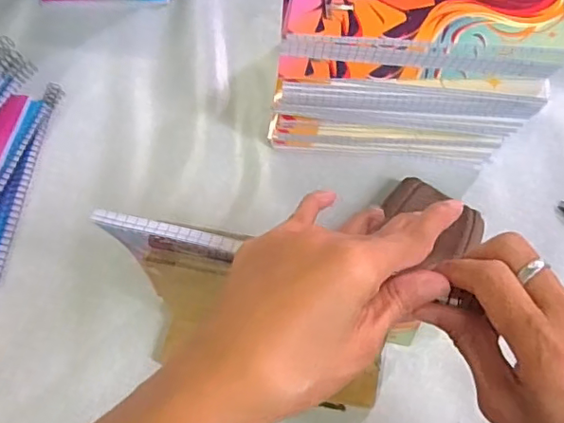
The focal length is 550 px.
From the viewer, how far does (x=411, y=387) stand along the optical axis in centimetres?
40.8

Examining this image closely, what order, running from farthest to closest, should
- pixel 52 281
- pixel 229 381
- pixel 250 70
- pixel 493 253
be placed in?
pixel 250 70
pixel 52 281
pixel 493 253
pixel 229 381

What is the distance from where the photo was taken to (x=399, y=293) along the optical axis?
0.262 meters

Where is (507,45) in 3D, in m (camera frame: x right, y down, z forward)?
(0.156, -0.114, 0.366)

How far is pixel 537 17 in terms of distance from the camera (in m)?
0.376

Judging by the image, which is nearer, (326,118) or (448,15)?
(448,15)

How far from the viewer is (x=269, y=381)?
225 millimetres

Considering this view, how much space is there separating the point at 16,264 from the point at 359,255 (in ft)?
1.139

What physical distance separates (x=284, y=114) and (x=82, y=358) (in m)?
0.250

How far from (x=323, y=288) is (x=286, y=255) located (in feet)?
0.076

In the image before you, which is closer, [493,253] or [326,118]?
[493,253]

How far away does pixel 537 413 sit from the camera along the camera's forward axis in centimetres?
23.5

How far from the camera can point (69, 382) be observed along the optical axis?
42.2 cm

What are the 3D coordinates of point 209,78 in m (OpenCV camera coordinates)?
(-0.076, -0.141, 0.566)

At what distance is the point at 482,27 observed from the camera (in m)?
0.372

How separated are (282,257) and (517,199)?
1.024ft

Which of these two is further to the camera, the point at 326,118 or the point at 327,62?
the point at 326,118

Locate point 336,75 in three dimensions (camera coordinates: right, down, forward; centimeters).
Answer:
(4.1, -10.3, 40.1)

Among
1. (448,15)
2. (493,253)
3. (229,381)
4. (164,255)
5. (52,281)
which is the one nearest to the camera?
(229,381)

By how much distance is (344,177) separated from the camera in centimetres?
49.2

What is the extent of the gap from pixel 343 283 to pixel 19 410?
0.993 ft

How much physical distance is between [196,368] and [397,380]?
0.724 ft

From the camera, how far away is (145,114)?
0.538m
